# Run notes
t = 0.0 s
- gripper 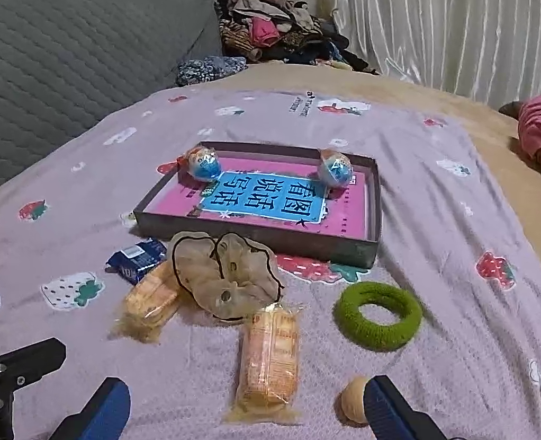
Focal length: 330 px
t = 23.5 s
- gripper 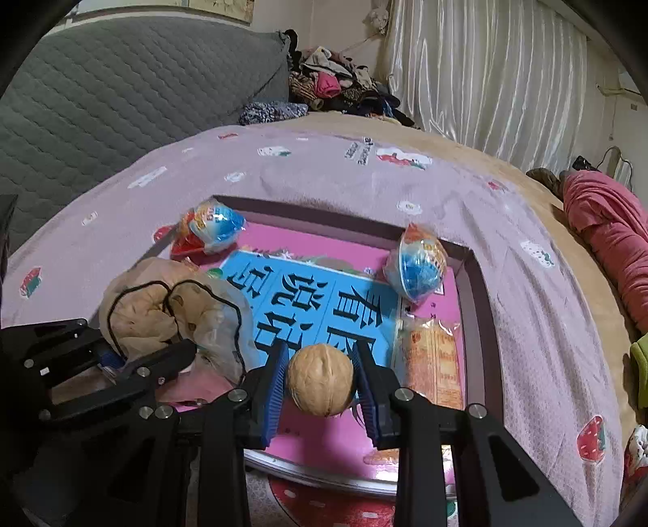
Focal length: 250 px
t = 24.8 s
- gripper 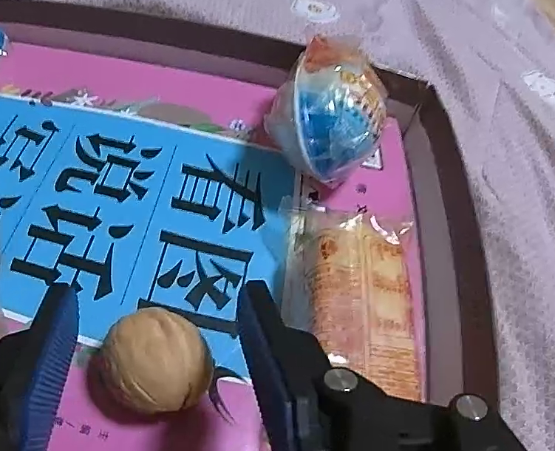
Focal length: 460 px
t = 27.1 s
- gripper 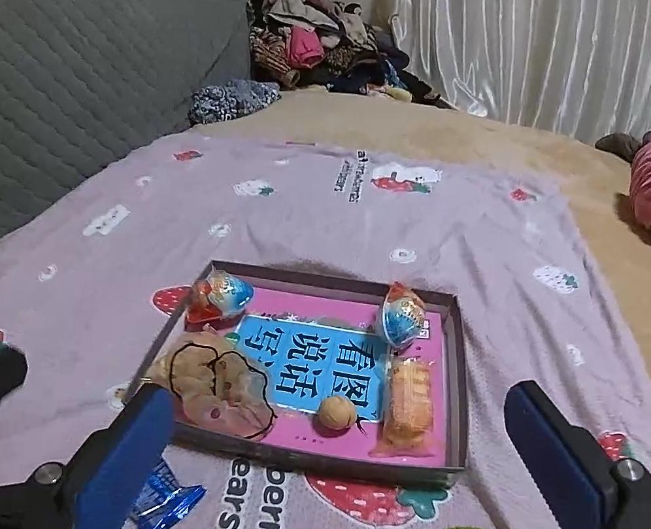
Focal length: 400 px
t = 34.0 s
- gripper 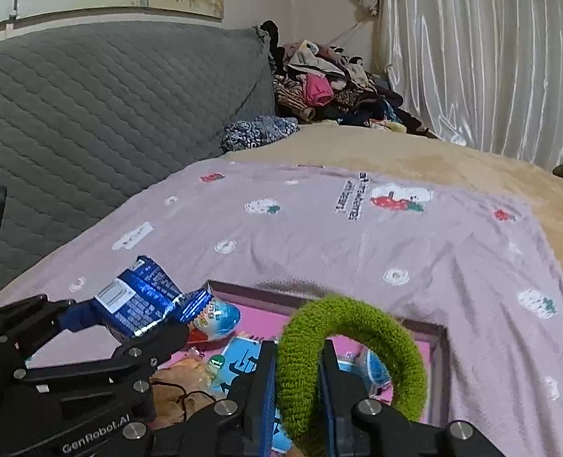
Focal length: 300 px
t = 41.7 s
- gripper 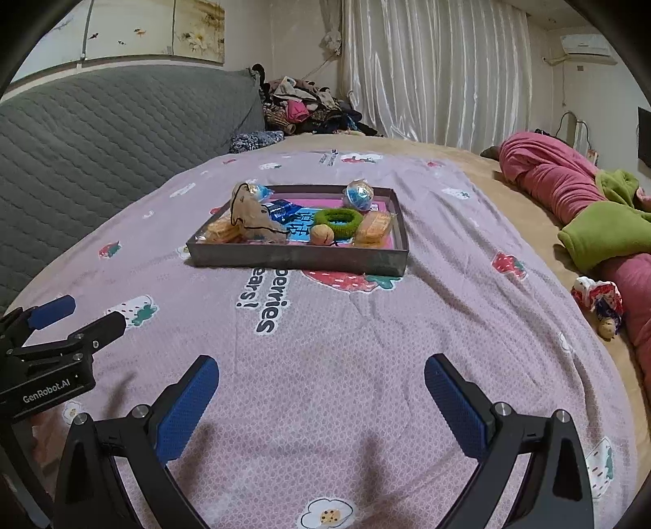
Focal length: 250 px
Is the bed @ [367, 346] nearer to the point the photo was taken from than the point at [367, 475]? No.
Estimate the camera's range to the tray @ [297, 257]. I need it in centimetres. 30.3 cm.
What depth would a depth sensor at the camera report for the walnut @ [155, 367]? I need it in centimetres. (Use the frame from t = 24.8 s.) 11.8 cm.
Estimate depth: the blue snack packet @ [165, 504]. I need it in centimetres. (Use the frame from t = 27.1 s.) 24.8 cm.
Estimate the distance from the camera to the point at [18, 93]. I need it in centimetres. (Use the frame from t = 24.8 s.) 20.2 cm.
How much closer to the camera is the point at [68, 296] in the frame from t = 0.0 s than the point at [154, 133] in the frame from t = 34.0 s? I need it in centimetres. 56.9 cm.
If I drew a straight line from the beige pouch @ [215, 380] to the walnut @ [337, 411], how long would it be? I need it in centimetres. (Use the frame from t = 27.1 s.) 10.7 cm.
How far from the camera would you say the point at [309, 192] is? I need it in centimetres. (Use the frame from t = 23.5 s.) 32.0 cm.
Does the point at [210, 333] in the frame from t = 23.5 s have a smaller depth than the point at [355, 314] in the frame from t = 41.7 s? Yes.
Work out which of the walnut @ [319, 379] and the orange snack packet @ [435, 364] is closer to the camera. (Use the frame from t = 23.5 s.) The walnut.
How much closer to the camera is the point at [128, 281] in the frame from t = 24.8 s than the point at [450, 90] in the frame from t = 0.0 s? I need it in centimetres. 204.8 cm.
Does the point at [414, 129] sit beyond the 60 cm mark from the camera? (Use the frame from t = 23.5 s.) Yes.
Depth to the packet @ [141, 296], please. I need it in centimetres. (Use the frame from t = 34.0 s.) 16.6 cm.
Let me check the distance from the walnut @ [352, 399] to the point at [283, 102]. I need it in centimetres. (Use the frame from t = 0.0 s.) 79.3 cm.
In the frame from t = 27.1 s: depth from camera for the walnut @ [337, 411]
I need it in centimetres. 32.3 cm.
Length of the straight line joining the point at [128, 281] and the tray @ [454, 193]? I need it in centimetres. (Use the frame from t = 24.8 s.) 14.9 cm.
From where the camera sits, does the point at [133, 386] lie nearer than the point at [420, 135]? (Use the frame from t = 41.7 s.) Yes.
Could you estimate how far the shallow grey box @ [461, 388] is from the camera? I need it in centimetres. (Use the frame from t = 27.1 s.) 35.5 cm.
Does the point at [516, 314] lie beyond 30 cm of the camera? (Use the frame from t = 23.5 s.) No.
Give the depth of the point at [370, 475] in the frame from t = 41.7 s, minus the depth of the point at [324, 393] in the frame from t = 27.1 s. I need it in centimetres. -24.9 cm.
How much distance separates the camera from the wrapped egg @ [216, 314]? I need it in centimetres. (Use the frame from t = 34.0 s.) 30.8 cm.
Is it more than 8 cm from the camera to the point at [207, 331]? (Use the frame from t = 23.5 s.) Yes.
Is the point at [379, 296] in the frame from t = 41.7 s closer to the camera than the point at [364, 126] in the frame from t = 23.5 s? Yes.
